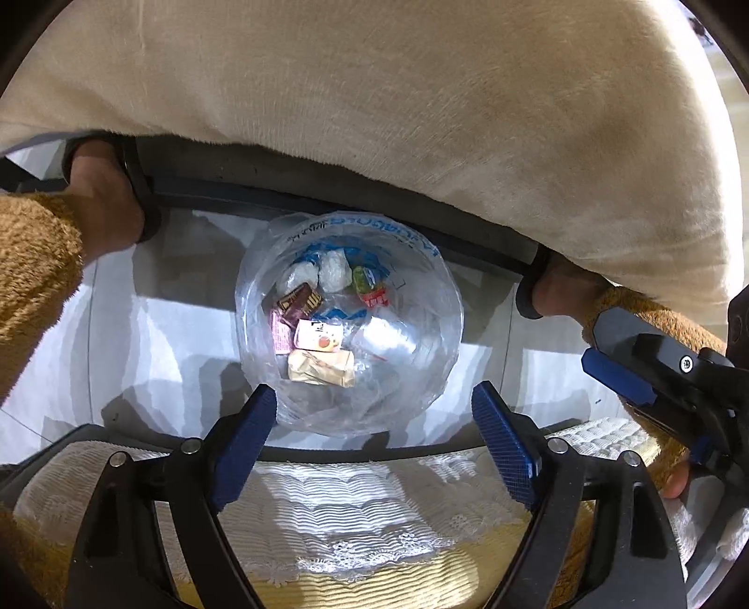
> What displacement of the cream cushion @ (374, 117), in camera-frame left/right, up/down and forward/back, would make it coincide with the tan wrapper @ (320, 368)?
7.6 cm left / 14.8 cm down / 29.9 cm forward
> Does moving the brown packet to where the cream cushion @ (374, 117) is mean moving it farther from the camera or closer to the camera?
closer
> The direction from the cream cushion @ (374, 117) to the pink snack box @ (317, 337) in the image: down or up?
down
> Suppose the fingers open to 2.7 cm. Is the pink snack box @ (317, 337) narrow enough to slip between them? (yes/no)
no
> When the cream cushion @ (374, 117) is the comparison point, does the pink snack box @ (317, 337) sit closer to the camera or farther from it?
farther
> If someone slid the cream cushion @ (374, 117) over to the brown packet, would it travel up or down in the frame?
down
